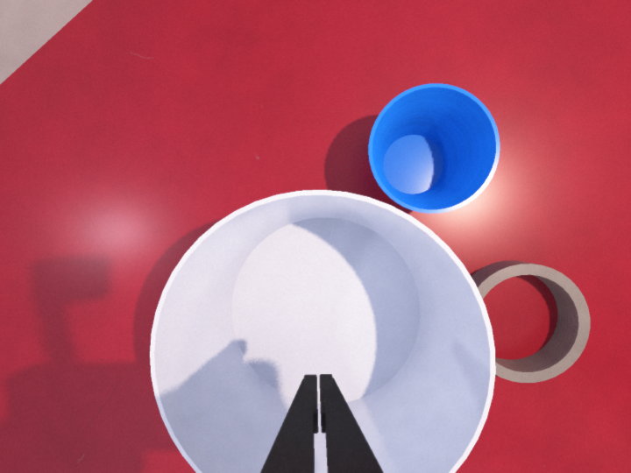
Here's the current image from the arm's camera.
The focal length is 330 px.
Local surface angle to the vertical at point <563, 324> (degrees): 0
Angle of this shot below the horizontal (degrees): 86
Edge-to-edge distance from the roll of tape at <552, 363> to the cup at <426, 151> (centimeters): 7.0
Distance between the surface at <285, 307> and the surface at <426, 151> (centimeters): 17.5
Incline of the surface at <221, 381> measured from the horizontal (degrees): 83
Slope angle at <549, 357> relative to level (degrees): 90
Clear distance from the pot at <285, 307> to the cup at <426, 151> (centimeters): 1.1
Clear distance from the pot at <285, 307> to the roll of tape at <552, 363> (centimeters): 2.4
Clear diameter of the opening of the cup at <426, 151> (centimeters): 7.9
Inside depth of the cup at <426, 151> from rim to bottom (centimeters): 5.9
